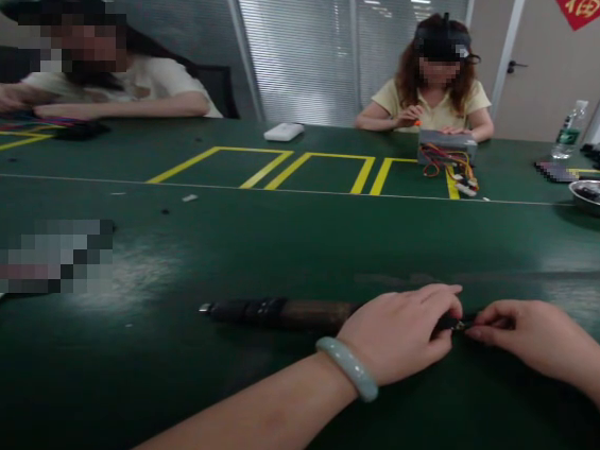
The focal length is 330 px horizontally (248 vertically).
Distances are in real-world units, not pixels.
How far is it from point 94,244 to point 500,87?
2.90 meters

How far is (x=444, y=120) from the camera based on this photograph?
1104 millimetres

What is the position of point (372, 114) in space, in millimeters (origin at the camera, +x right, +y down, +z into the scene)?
(245, -552, 1211)

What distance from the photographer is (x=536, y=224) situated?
51.2 cm

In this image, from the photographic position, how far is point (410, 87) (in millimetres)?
1062

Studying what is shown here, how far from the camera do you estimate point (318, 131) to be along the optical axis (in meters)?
1.21

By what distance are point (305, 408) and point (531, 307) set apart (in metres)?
0.22

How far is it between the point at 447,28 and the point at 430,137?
0.44m

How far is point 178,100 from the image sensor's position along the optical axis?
1.30 metres

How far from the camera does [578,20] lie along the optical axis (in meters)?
1.63

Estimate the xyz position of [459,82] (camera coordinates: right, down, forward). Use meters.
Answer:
(0.484, -0.628, 0.948)

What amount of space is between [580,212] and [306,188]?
0.59 meters

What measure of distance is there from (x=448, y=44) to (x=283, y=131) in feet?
1.95

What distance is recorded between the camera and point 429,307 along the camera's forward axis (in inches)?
11.94

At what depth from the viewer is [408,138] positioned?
120.2cm

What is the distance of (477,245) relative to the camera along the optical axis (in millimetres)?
485

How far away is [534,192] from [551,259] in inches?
11.51

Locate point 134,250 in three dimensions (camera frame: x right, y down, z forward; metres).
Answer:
(-0.215, 0.045, 0.620)
